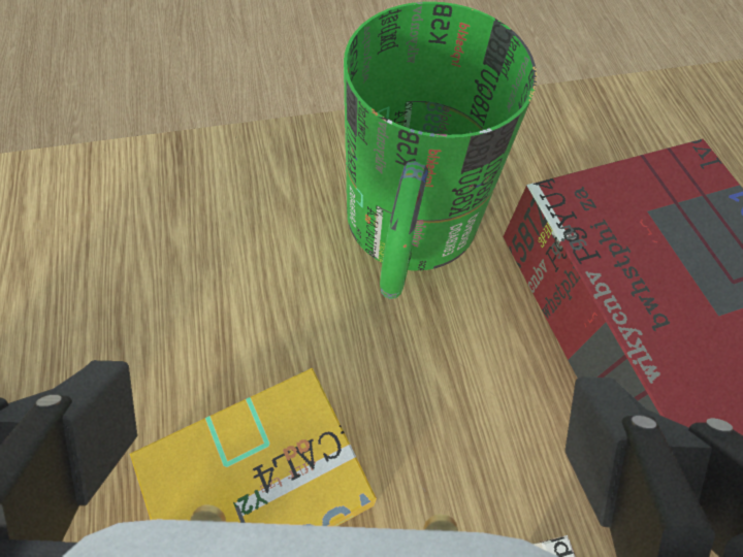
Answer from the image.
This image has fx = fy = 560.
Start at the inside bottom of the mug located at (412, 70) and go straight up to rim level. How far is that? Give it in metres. approximately 0.096 m
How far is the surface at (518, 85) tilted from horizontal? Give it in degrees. approximately 89 degrees
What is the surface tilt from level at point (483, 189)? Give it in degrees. approximately 88 degrees
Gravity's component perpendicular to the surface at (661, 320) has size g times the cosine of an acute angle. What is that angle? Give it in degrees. approximately 0 degrees
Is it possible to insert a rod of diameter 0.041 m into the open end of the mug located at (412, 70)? yep
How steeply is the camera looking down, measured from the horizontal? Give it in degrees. approximately 61 degrees
